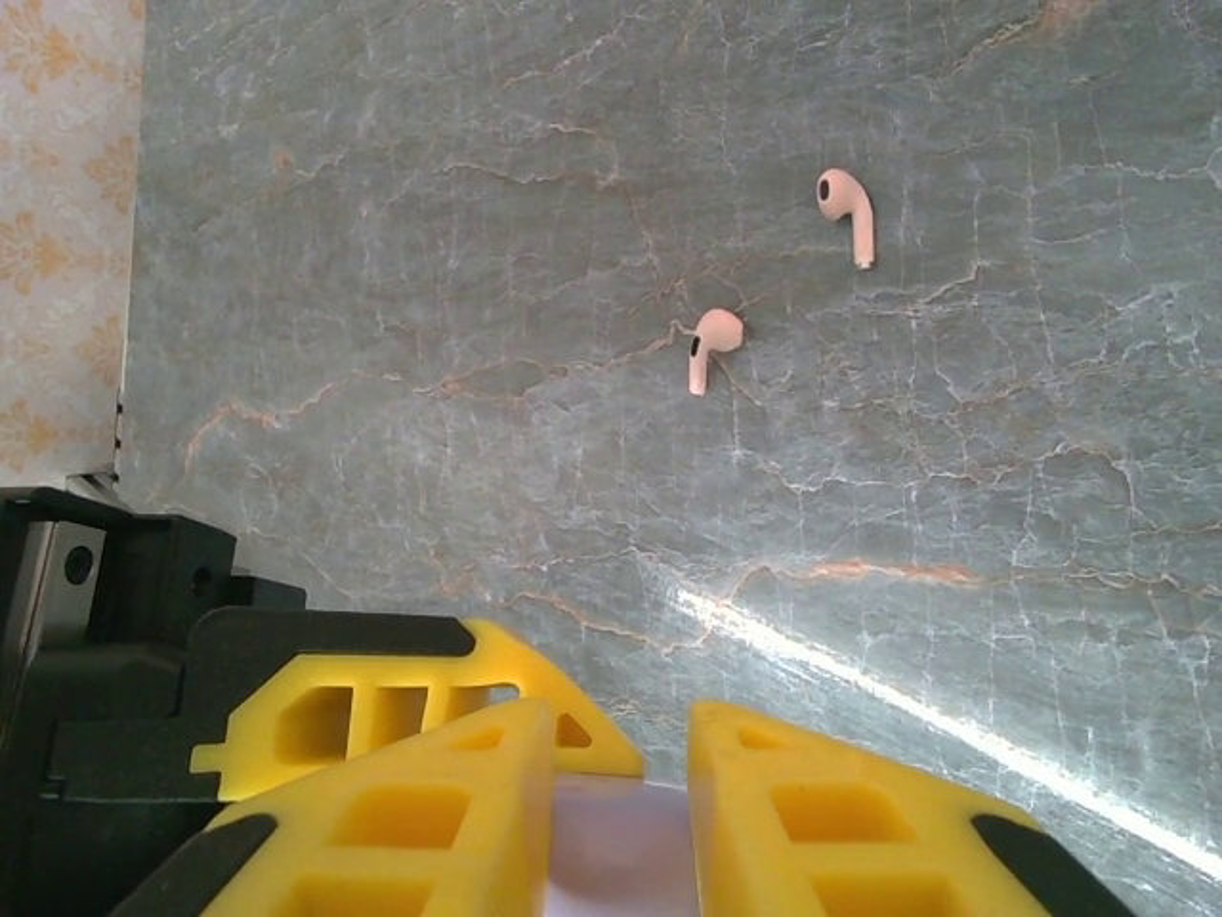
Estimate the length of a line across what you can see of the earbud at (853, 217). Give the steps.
Actual size: about 2.9 cm
Endpoints: (824, 172), (873, 247)
Size in pixels = sqrt((873 - 824)^2 + (247 - 172)^2) = 90 px
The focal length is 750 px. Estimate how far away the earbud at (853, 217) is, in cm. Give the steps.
Depth = focal length * actual size / size in pixels = 750 * 2.9 / 90 = 24.2 cm
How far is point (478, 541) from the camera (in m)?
0.355
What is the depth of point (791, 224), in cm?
25.7
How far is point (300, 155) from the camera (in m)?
0.406
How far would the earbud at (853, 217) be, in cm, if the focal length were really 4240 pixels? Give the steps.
Depth = focal length * actual size / size in pixels = 4240 * 2.9 / 90 = 136.6 cm
